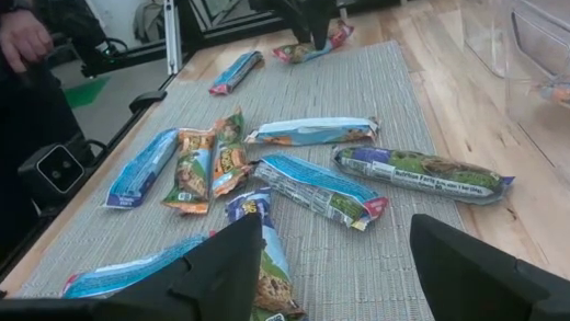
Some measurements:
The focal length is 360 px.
From where the picture was taken, point column 378, row 196 is about 10.1in away.
The photo places point column 107, row 149 at a depth of 18.8in.
In this image, the depth of point column 452, row 126 is roughly 12.7in.
Of point column 180, row 19 and point column 458, row 25, nearest the camera position is point column 458, row 25.
In camera coordinates, point column 155, row 171 has a depth of 14.9in.
